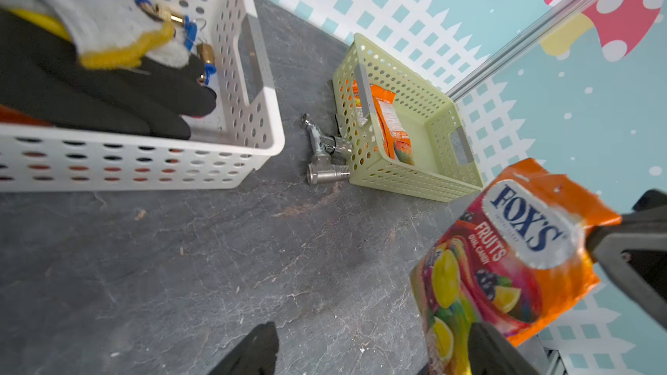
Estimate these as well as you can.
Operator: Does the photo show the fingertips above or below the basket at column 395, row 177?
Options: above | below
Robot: below
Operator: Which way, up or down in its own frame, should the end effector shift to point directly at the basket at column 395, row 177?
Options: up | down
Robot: down
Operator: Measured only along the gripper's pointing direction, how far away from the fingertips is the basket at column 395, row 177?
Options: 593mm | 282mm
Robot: 282mm
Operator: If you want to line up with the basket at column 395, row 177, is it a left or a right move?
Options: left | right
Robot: right
